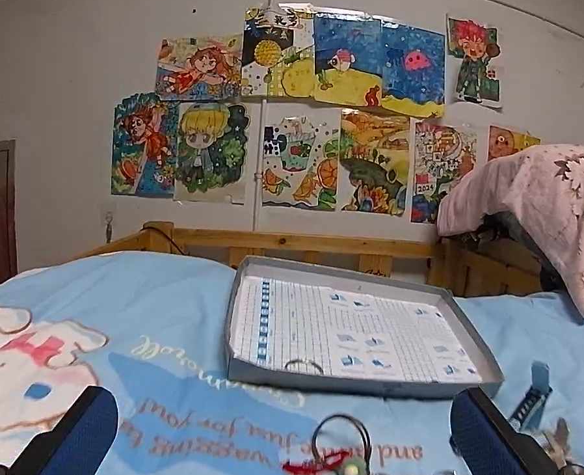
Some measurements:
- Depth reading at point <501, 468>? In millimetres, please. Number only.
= 71
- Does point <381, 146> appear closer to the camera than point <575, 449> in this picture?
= No
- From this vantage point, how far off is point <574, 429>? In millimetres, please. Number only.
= 309
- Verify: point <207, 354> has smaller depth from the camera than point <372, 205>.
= Yes
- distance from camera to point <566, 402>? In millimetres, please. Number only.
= 372
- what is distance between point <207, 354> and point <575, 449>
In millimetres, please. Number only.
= 419
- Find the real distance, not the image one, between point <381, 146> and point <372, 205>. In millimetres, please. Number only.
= 218
